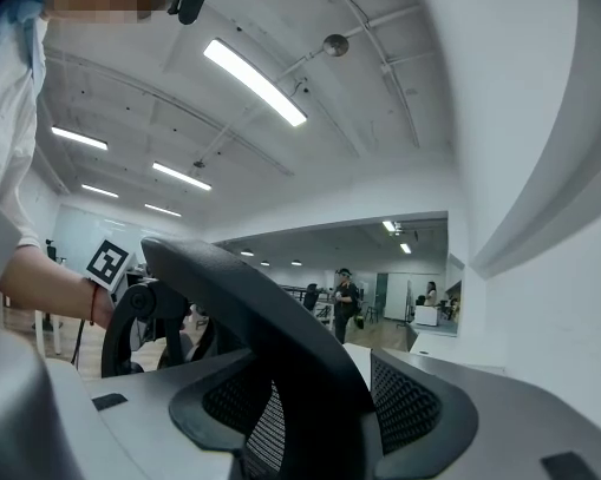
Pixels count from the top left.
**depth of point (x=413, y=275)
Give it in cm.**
466 cm

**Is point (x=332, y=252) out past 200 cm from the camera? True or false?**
true

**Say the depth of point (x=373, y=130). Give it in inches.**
85 in

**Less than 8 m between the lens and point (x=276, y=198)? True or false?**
true

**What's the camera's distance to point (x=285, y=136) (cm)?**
267 cm

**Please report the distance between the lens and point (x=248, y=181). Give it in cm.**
436 cm

